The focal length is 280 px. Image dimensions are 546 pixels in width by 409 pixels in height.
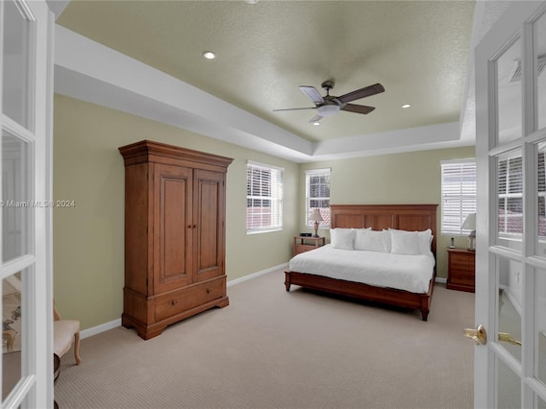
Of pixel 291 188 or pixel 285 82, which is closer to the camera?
pixel 285 82

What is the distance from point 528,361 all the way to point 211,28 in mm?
2587

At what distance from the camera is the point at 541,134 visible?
784mm

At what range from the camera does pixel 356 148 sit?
550 cm

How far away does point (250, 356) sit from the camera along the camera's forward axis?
2553 mm

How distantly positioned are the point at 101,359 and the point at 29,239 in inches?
91.5

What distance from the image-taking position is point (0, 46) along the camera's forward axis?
0.58 meters

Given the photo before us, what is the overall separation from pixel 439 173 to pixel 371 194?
4.09ft

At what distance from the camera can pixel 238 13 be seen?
2035 mm

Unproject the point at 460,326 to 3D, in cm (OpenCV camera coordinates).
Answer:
(215, 141, 331)

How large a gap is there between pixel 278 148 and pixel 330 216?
7.03ft

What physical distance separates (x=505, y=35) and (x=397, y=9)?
136 centimetres

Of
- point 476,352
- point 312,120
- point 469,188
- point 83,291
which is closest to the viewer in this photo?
point 476,352

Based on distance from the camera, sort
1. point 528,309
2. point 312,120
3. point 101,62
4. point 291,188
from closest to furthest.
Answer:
point 528,309, point 101,62, point 312,120, point 291,188

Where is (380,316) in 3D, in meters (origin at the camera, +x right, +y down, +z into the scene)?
(1.34, 1.41, 3.57)

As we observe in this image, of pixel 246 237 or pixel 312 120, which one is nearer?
pixel 312 120

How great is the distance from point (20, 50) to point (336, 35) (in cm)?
223

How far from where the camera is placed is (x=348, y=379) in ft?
7.45

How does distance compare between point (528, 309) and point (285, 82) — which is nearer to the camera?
point (528, 309)

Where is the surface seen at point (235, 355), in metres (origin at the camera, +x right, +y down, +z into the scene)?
(-0.35, 1.40, 2.56)

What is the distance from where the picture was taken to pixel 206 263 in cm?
357

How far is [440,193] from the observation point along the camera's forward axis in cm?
529

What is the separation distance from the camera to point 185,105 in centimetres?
316
